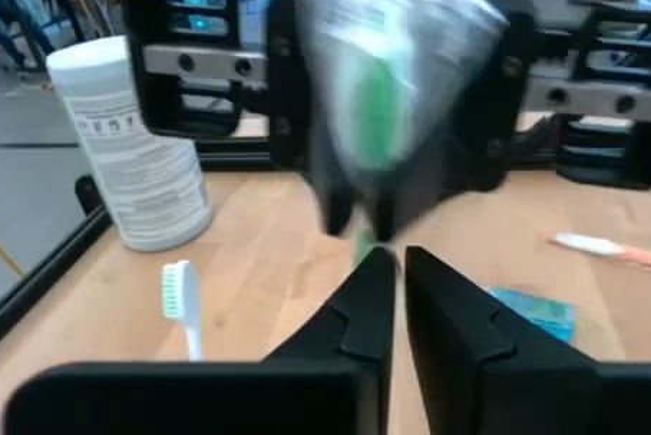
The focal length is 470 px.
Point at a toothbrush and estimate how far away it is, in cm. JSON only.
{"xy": [179, 276], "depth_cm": 22.5}
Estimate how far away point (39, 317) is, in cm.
43.9
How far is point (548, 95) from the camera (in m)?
0.143
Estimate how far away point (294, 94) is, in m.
0.134
